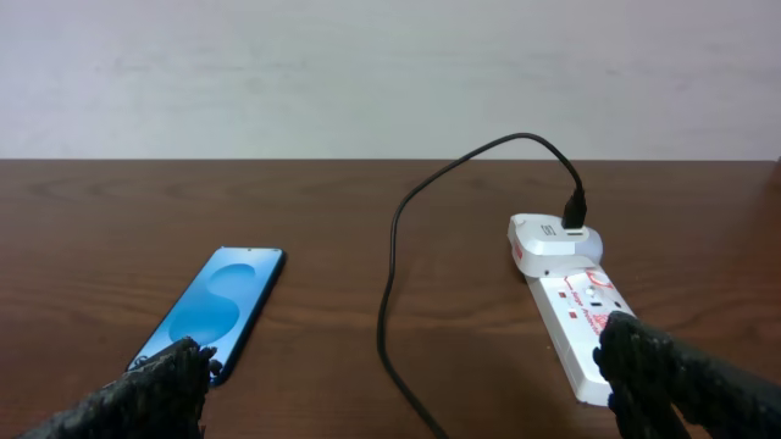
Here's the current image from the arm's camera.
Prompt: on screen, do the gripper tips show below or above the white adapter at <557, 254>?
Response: Below.

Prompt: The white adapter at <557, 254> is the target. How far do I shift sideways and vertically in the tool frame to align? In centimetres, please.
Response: Right by 13.7 cm, down by 8.9 cm.

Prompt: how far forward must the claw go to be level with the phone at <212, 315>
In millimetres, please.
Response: 191 mm.

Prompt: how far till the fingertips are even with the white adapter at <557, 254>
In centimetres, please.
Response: 20.9 cm.

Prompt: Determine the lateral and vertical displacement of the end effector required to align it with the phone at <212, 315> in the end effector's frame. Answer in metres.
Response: Left by 0.145 m, down by 0.138 m.

